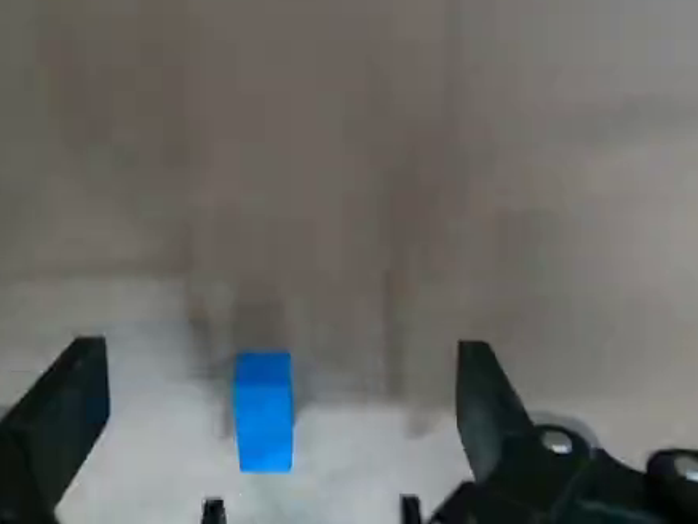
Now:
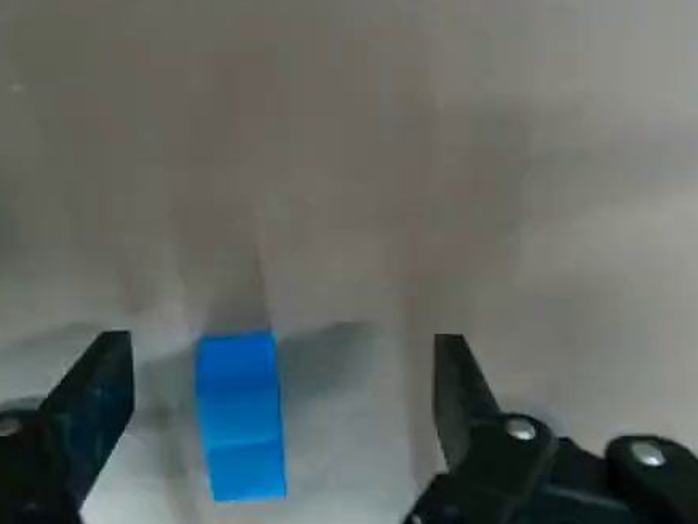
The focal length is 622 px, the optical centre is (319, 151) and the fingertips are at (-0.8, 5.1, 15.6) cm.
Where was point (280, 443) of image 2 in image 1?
[294, 432]
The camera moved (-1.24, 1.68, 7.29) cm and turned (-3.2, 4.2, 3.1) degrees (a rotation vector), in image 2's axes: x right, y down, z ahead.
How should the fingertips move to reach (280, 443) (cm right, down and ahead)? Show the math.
Match in image 1: (294, 432)
Lens distortion: small
Without the rotation = (294, 432) rotated by (3.2, -4.2, -3.1) degrees = (263, 394)
Disparity in y = 394 − 443 = -49 px
Pixels from centre = 394 − 151 = 243 px
Depth = (focal length × move down − pixels from centre × move ahead) ÷ disparity = (622 × 1.68 − 243 × 7.29) ÷ (-49) = (1044.96 − 1771.47) ÷ (-49) = -726.51 ÷ (-49) = 14.8 cm
Right of the camera = (x − centre x) × depth ÷ focal length = (280 − 319) × 14.8 ÷ 622 = -0.9 cm
Down from the camera = (y − centre y) × depth ÷ focal length = (443 − 151) × 14.8 ÷ 622 = 6.9 cm
Offset = (right, down, depth) − fingertips = (-0.9, 6.9, 14.8) − (-0.8, 5.1, 15.6) = (-0.1, 1.8, -0.8) cm
Between the fingers? no
